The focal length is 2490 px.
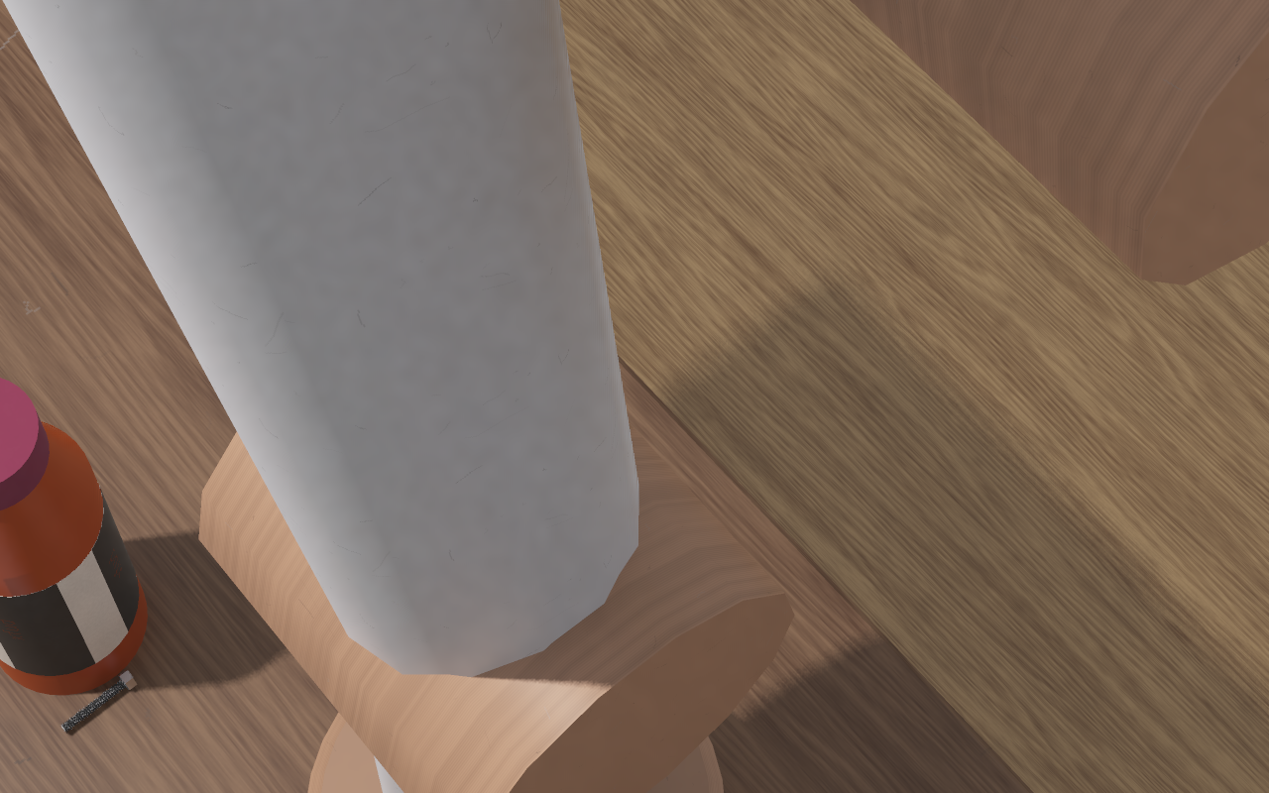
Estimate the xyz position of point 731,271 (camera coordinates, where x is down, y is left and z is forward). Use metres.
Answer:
(-0.089, -0.069, 1.770)

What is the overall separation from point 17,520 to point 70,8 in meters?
0.360

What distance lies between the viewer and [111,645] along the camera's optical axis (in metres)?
0.660

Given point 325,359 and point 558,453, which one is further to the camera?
point 558,453

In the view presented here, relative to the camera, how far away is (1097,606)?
1657 mm

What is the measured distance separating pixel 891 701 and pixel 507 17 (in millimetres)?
425

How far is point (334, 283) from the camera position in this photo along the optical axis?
0.301 meters

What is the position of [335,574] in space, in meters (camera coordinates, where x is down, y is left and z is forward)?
(0.030, 0.050, 0.417)

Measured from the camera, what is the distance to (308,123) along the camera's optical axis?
267mm

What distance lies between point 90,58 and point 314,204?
0.034m

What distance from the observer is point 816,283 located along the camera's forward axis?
176.6 cm

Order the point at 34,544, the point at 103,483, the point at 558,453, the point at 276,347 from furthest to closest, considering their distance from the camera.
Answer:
the point at 103,483
the point at 34,544
the point at 558,453
the point at 276,347

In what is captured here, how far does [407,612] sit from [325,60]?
0.579 feet

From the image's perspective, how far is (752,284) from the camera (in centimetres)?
176.5

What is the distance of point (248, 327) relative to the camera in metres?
0.316

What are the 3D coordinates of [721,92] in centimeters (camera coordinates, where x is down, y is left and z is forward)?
(-22.4, -6.4, 183.8)

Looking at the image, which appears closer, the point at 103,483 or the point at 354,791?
the point at 354,791

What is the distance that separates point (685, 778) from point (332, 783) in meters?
0.089

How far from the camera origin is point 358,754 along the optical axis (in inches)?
24.81

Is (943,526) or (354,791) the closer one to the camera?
(354,791)

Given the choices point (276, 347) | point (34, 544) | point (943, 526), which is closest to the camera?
point (276, 347)

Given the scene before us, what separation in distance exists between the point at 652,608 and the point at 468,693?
37 mm

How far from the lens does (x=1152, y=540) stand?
168.0 cm
